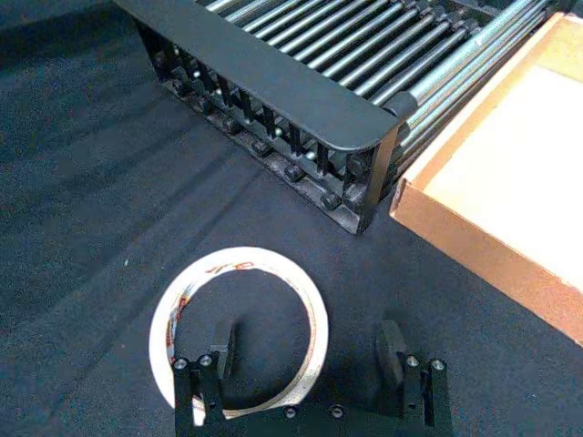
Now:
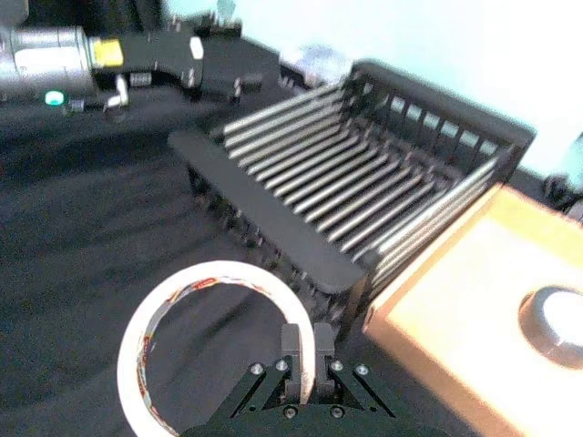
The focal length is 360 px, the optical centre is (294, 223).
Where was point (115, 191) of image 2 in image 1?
[60, 88]
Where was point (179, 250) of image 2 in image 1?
[148, 148]
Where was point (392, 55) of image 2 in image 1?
out of view
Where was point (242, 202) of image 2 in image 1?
[209, 53]
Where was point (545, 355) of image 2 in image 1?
out of view
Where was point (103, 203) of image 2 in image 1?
[47, 104]
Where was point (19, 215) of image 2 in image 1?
out of view
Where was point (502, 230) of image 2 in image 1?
[559, 80]
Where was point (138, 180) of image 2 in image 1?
[88, 72]
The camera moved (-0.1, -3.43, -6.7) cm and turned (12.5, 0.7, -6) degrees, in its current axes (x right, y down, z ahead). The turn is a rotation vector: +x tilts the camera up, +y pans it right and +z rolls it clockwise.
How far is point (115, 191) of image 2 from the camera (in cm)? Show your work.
Same point in image 1: (60, 88)
Lens distortion: small
Corrected for the turn = (60, 88) rotated by (-12.5, -0.7, 6) degrees = (79, 149)
Parallax in y = 149 - 191 = -42 px
Pixels from centre = 149 - 223 = -74 px
Depth = (focal length * move down - pixels from centre * move ahead) / parallax = (360 * (-3.43) - (-74) * (-6.7)) / (-42) = (-1234.8 - 495.8) / (-42) = -1730.6 / (-42) = 41.2 cm
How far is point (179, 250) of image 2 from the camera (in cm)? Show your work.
Same point in image 1: (148, 148)
Lens distortion: small
Corrected for the turn = (148, 148) rotated by (-12.5, -0.7, 6) degrees = (151, 213)
Parallax in y = 213 - 250 = -37 px
Pixels from centre = 213 - 223 = -10 px
Depth = (focal length * move down - pixels from centre * move ahead) / parallax = (360 * (-3.43) - (-10) * (-6.7)) / (-37) = (-1234.8 - 67) / (-37) = -1301.8 / (-37) = 35.2 cm
